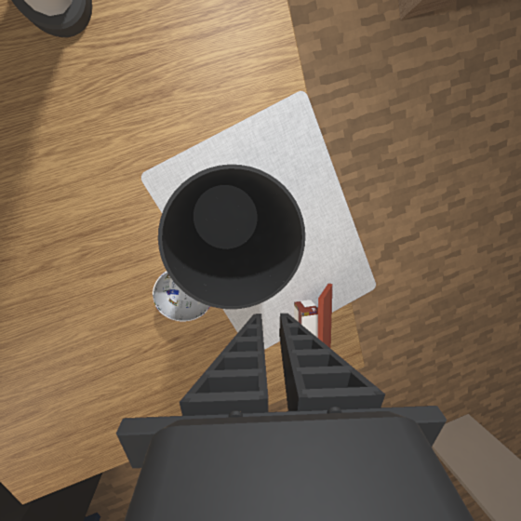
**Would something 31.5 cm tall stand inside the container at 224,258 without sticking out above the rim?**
nope

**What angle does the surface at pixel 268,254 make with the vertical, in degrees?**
2

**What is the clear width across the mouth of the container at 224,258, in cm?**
12.5

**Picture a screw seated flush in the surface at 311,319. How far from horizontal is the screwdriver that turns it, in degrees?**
90

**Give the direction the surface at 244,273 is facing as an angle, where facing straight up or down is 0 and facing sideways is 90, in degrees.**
88

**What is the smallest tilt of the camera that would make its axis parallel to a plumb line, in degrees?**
19

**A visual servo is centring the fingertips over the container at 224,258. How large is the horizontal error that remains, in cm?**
3.7

